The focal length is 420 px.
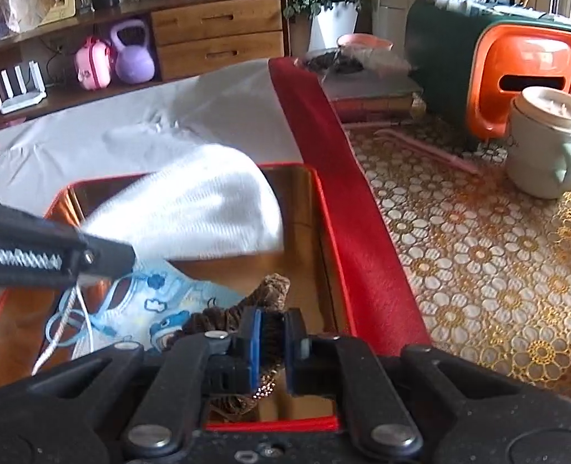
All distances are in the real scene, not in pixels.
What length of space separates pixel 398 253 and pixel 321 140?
123mm

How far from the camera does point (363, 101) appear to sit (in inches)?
16.13

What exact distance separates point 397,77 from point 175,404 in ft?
1.342

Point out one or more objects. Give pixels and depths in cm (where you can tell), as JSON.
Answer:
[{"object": "box", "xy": [309, 249], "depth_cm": 27.7}, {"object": "pale green mug", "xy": [546, 150], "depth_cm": 28.5}, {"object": "gold patterned mat", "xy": [493, 231], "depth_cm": 29.6}, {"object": "blue patterned face mask", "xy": [138, 303], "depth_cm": 23.2}, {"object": "brown braided hair tie", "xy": [249, 303]}, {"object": "green-and-orange organiser", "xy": [499, 64], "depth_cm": 32.0}]

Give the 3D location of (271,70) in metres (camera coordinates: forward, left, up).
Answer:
(0.408, 0.014, 0.167)

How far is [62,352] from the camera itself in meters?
0.205

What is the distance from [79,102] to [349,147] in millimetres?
1500

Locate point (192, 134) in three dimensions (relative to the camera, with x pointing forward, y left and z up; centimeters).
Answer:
(43.3, 10.1, 10.6)

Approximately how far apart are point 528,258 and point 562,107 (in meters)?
0.146

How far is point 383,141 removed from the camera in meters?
0.405

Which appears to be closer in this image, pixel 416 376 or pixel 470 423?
pixel 470 423

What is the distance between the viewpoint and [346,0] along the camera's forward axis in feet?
4.626

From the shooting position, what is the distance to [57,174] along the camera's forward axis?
39.4cm

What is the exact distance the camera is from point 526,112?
29.3 cm

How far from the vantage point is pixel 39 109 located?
147.4 centimetres

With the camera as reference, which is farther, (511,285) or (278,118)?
(278,118)

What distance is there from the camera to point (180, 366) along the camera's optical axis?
0.085m

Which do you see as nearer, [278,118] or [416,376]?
[416,376]
